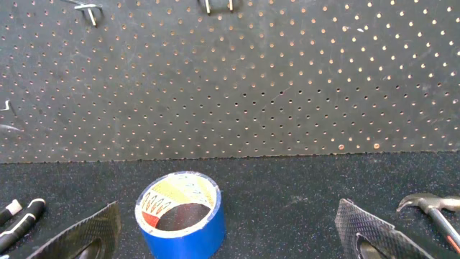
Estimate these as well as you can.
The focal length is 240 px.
Input: For someone opposite the camera, to bring the hammer near 430,202 closer to the tape roll near 180,209, should I say move it to your left or right?
Output: Right.
Input: Claim one: the tape roll near 180,209 sits left of the hammer near 430,202. Claim two: the tape roll near 180,209 sits right of the hammer near 430,202. Which claim is false, the first claim or the second claim?
Output: The second claim.
